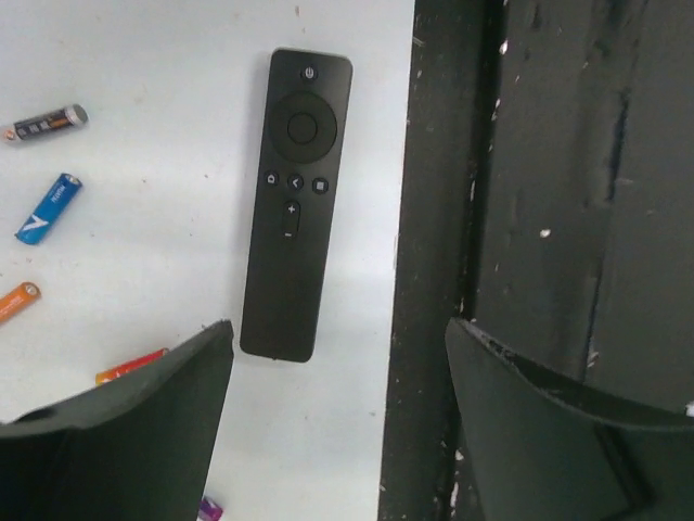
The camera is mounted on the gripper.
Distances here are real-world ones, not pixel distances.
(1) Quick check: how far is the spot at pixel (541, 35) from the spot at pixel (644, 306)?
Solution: Approx. 14.2 centimetres.
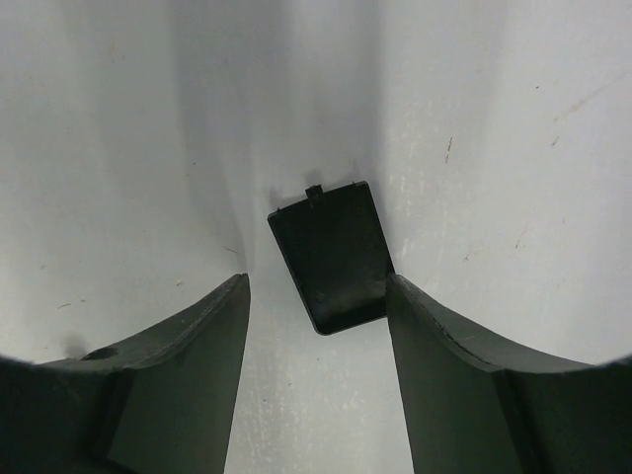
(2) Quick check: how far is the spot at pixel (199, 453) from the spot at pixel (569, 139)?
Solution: Approx. 15.7 centimetres.
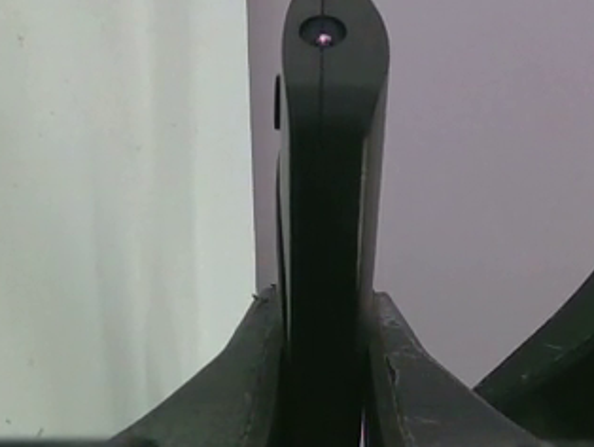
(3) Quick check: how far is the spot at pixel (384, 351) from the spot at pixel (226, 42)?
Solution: Approx. 50.1 centimetres.
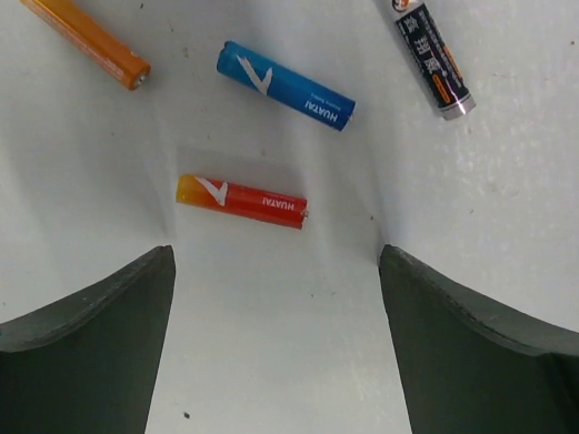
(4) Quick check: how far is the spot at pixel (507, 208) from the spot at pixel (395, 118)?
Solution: Approx. 4.8 centimetres.
